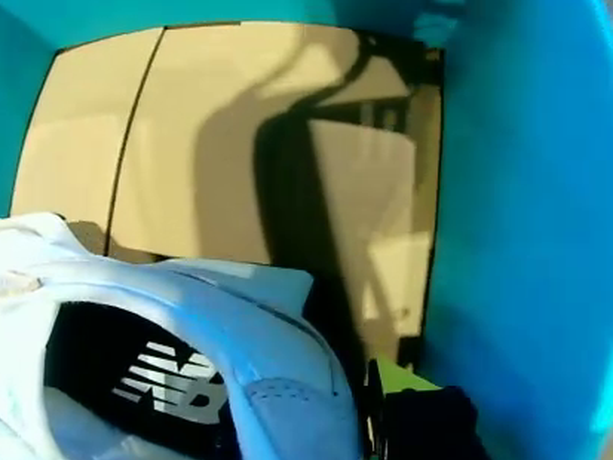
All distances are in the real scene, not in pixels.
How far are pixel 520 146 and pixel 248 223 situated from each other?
0.475 ft

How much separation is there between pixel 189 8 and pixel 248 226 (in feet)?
0.56

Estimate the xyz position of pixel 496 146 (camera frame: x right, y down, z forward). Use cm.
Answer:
(7.8, -3.6, 11.1)

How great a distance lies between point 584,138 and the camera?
0.191 feet

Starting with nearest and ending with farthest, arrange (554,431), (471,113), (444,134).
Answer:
(554,431)
(471,113)
(444,134)

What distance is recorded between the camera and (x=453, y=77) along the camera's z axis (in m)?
0.16

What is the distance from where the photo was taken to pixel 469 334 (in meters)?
0.12

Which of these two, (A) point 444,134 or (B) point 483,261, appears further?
(A) point 444,134

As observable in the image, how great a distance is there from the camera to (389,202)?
17.8 cm

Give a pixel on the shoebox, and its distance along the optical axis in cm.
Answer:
(545, 172), 7.7 cm

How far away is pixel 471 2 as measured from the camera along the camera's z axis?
129mm

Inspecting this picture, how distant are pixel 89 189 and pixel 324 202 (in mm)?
171

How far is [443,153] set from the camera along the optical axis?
17.5 centimetres

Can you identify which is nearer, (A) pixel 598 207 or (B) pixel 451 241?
(A) pixel 598 207

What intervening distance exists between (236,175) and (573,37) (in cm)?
17.8

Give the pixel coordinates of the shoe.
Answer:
(101,367)

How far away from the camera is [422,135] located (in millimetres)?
180

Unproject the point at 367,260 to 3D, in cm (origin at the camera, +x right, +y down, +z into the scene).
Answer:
(3.5, 1.7, 17.6)

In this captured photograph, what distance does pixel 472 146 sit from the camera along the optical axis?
0.14 m
